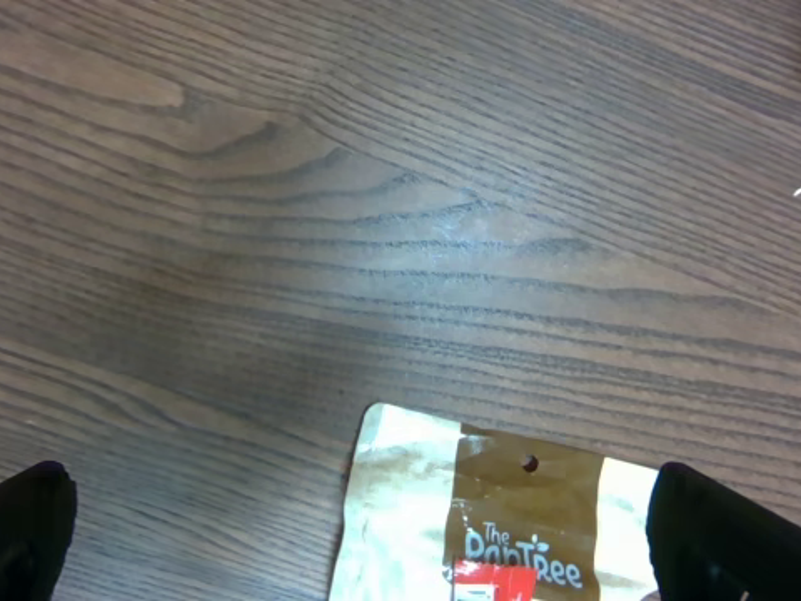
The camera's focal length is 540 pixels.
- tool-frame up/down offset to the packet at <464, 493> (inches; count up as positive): -4
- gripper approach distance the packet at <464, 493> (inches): 4
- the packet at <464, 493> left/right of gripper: right
